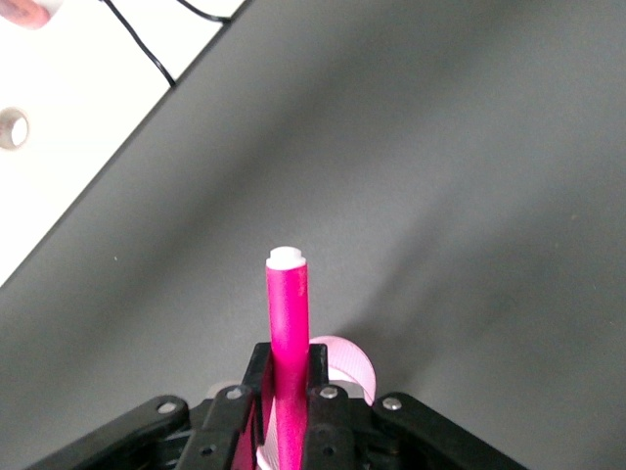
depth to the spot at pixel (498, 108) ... 32.6 cm.
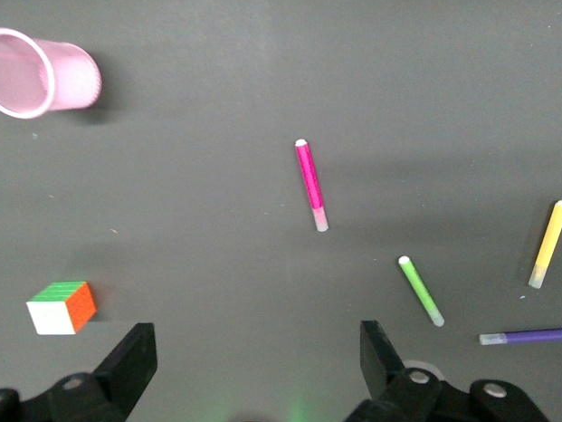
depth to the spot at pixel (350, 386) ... 60.7 cm.
